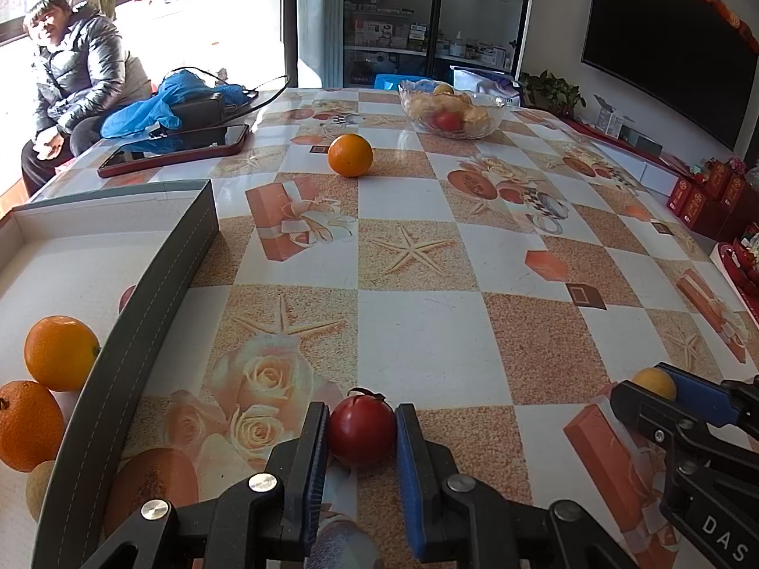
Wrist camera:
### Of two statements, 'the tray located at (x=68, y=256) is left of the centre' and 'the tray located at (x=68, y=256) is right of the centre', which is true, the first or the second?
the first

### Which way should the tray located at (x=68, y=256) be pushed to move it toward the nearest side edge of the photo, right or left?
left

